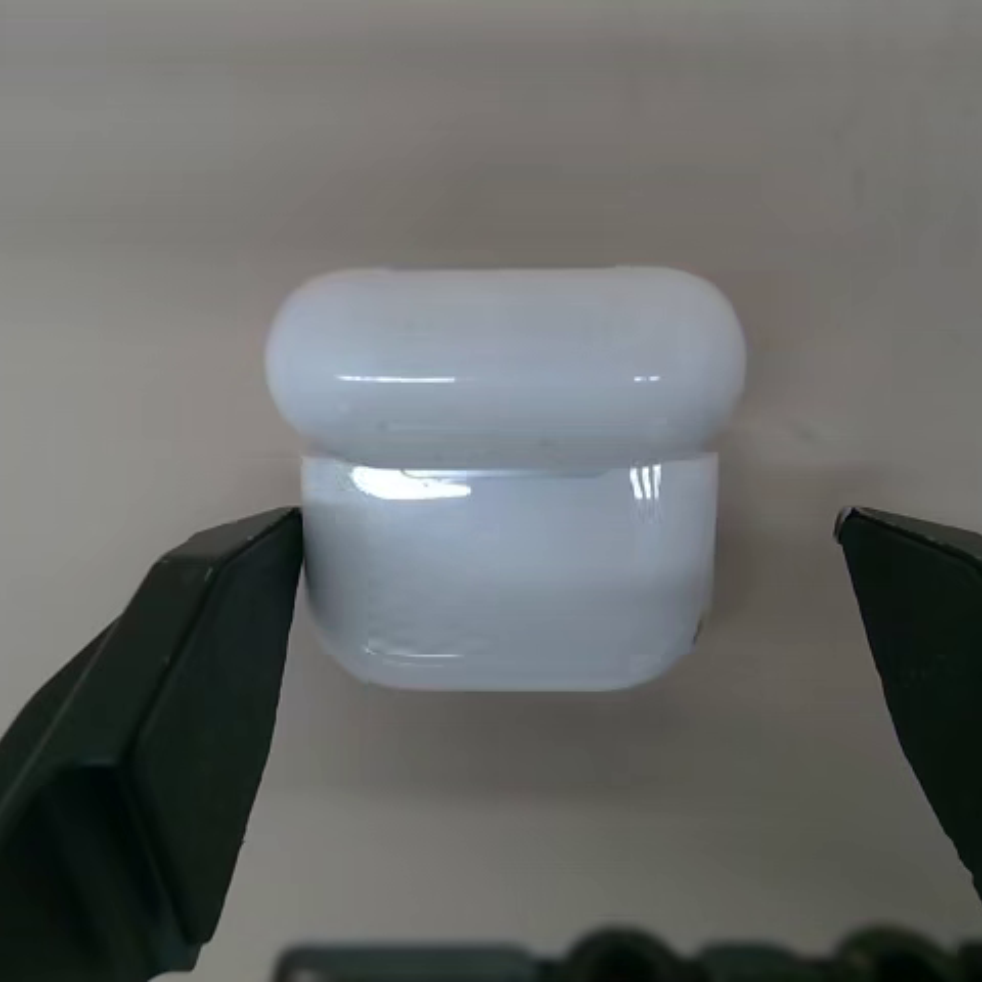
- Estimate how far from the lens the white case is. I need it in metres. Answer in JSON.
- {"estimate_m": 0.09}
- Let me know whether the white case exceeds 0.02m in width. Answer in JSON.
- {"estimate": true}
